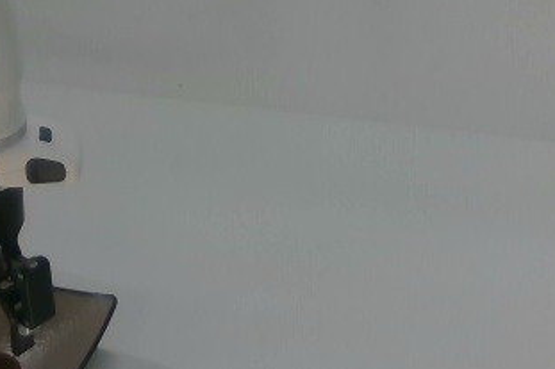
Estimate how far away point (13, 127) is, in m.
0.847
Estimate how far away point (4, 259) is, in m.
0.901
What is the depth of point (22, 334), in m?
0.934
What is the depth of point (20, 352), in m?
0.950
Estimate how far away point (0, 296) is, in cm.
91.5
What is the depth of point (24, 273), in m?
0.884
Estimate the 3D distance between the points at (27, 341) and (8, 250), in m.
0.091
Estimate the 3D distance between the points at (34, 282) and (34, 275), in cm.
0.6
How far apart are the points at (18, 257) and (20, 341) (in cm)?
8.5
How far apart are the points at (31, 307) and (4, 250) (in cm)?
5.2
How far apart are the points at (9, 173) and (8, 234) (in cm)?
6.7
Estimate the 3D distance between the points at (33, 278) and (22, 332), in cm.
6.8
